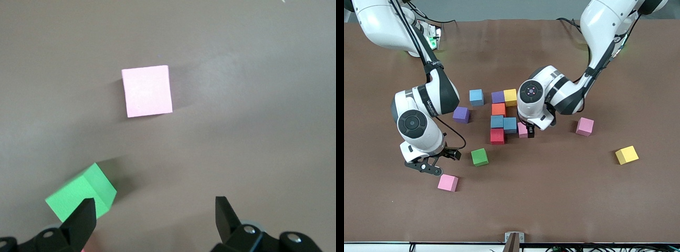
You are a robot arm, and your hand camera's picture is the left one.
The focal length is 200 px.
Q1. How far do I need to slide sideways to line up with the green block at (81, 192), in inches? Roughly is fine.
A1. Left: 4 inches

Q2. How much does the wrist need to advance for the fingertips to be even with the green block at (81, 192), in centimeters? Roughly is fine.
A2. 10 centimeters

